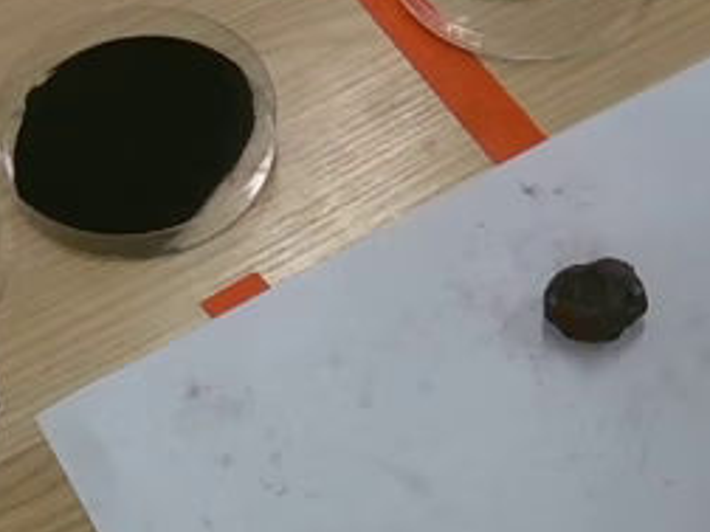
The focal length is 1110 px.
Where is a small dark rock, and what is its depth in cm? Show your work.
Position in the image: (595, 299)
Opposite edges: (545, 301), (646, 301)
Apparent span = 646 - 545 = 101 px
Physical span ~ 2.9 cm
Distance = focal length * physical span / apparent span = 1110 * 2.9 / 101 = 31.9 cm
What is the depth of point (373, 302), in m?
0.330
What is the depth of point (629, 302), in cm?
31.5
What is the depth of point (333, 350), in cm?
32.3
